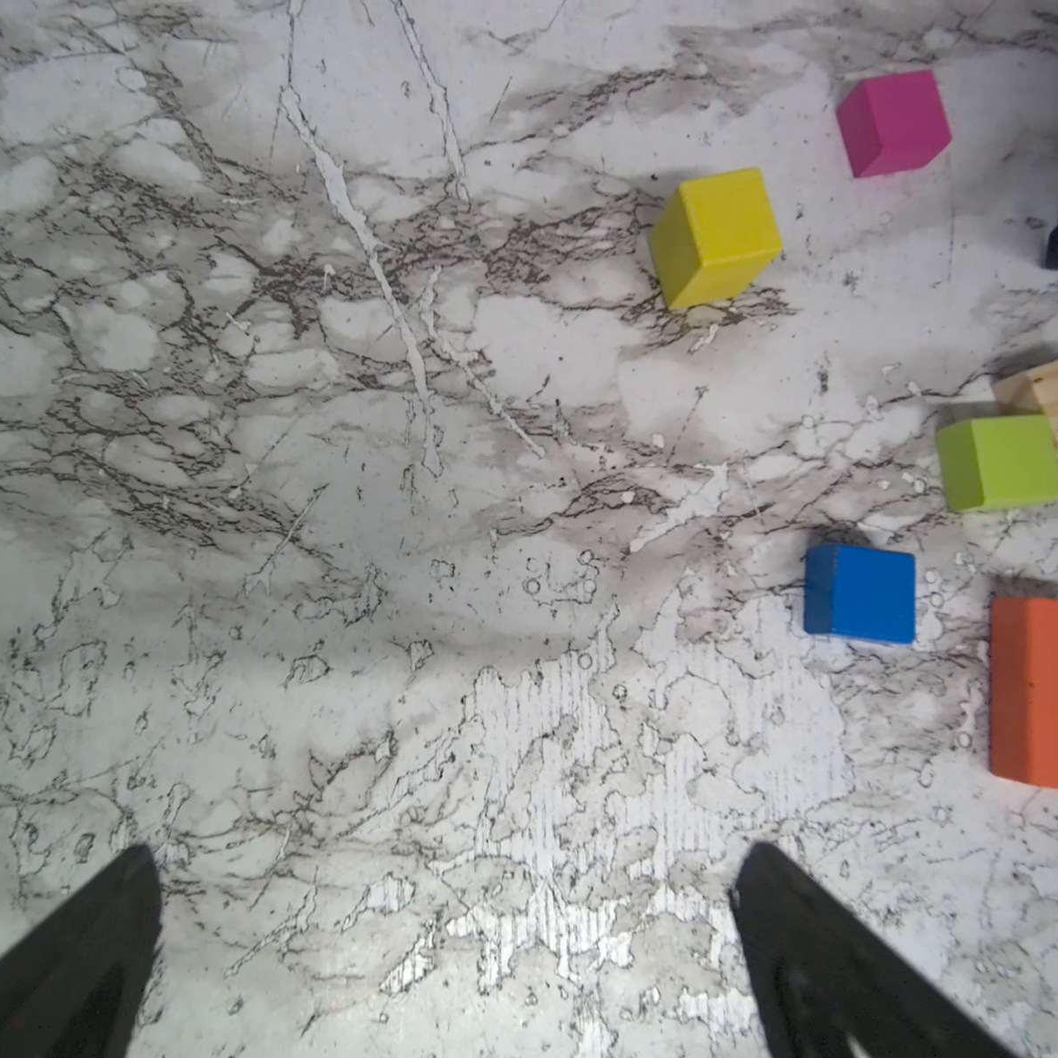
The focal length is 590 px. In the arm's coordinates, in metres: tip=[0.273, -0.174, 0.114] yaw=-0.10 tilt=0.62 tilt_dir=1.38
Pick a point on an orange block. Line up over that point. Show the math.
Orange block: at (1051, 681)
Spot straight below the gripper: (416, 751)
Offset right in the picture ≈ 0.218 m
Offset up in the picture ≈ 0.022 m
Picture right, in the arm's axes = (cos(yaw), sin(yaw)) = (cos(-0.10), sin(-0.10)) = (0.995, -0.100)
Picture up, in the arm's axes = (-sin(yaw), cos(yaw)) = (0.100, 0.995)
Move = offset right × picture right + offset up × picture up = 0.218 × (0.995, -0.100) + 0.022 × (0.100, 0.995) = (0.219, 0.000) m
Goal = tip + move = (0.273, -0.174) + (0.219, 0.000) = (0.492, -0.174) m
Distance to move = √(0.219² + 0.000²) = 0.219 m
Already lined up (within 0.02 m)? 0.219 ≥ 0.02, so no
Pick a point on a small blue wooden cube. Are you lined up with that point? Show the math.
Small blue wooden cube: at (857, 578)
Spot straight below the gripper: (416, 751)
Offset right in the picture ≈ 0.151 m
Offset up in the picture ≈ 0.054 m
Picture right, in the arm's axes = (cos(yaw), sin(yaw)) = (cos(-0.10), sin(-0.10)) = (0.995, -0.100)
Picture up, in the arm's axes = (-sin(yaw), cos(yaw)) = (0.100, 0.995)
Move = offset right × picture right + offset up × picture up = 0.151 × (0.995, -0.100) + 0.054 × (0.100, 0.995) = (0.156, 0.039) m
Goal = tip + move = (0.273, -0.174) + (0.156, 0.039) = (0.429, -0.135) m
Distance to move = √(0.156² + 0.039²) = 0.161 m
Lined up (within 0.02 m)? 0.161 ≥ 0.02, so no
